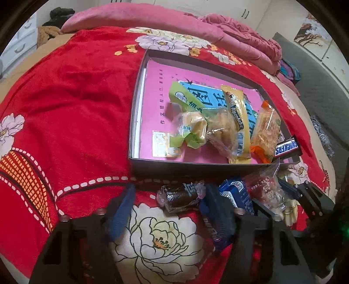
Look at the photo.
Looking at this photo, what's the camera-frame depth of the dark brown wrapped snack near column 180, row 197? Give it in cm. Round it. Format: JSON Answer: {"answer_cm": 11}
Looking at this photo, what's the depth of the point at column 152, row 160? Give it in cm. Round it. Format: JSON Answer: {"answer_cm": 10}
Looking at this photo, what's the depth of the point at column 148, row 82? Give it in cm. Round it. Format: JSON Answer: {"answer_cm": 19}
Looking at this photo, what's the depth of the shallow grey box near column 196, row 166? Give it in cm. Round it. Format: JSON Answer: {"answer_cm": 11}
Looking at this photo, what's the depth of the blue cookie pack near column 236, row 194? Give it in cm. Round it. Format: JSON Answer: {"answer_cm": 12}
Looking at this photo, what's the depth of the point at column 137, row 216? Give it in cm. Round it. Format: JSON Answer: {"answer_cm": 10}
